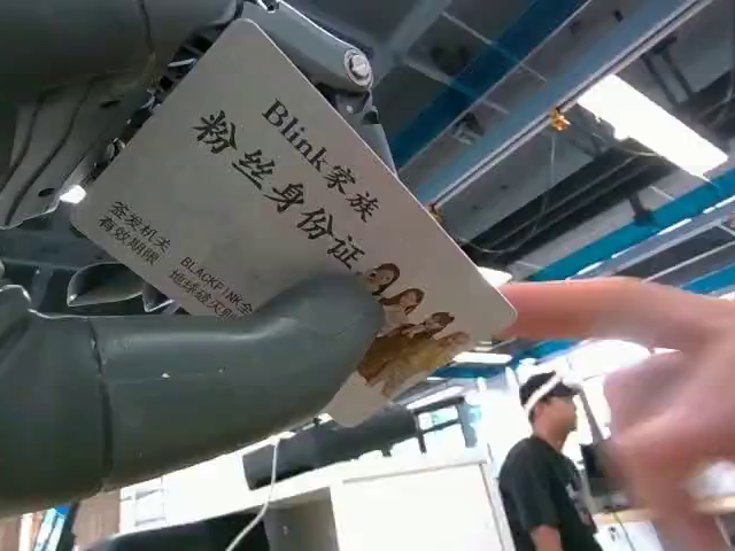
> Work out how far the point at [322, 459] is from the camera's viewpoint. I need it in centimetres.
47.5 centimetres
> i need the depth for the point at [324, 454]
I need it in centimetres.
47.6 centimetres
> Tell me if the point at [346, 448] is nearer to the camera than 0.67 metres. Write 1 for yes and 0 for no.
1
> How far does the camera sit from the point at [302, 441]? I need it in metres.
0.490 metres
